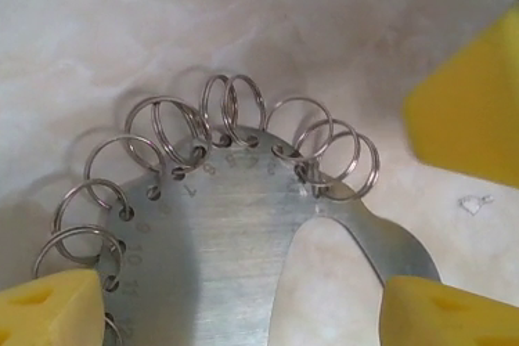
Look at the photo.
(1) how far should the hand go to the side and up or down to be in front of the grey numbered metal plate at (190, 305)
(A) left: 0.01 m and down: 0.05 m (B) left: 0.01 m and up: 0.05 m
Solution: A
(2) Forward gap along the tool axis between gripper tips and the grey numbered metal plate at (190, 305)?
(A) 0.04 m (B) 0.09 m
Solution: A
